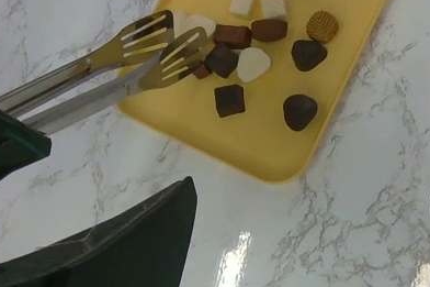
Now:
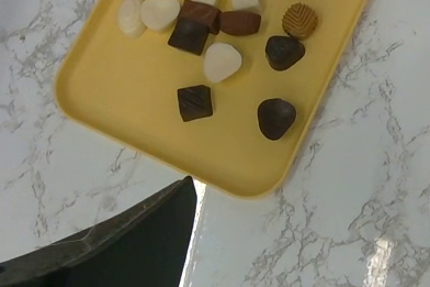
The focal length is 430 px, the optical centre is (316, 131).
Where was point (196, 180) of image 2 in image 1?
[230, 169]
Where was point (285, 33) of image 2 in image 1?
[309, 37]
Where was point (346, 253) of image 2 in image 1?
[363, 235]
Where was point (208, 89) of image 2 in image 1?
[241, 89]
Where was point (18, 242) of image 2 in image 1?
[79, 222]
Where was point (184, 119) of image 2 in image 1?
[220, 115]
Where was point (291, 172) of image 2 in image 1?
[314, 161]
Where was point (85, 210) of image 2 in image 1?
[134, 195]
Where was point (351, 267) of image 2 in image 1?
[369, 249]
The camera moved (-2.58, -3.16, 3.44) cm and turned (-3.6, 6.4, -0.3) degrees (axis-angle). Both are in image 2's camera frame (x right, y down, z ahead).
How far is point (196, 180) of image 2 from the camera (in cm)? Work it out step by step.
In image 1: (230, 169)
Lens distortion: small
Corrected for the turn = (230, 169) rotated by (3.6, -6.4, 0.3) degrees = (179, 142)
Disparity in y = 142 - 180 = -38 px
Pixels from centre = 142 - 131 = 11 px
Depth = (focal length · move down - pixels from centre · move ahead) / disparity = (430 · (-3.16) - 11 · 3.44) / (-38) = (-1358.8 - 37.84) / (-38) = -1396.64 / (-38) = 36.8 cm
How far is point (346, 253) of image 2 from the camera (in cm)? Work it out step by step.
In image 1: (363, 235)
Lens distortion: small
Corrected for the turn = (363, 235) rotated by (3.6, -6.4, 0.3) degrees = (314, 206)
Disparity in y = 206 - 253 = -47 px
Pixels from centre = 206 - 131 = 75 px
Depth = (focal length · move down - pixels from centre · move ahead) / disparity = (430 · (-3.16) - 75 · 3.44) / (-47) = (-1358.8 - 258) / (-47) = -1616.8 / (-47) = 34.4 cm
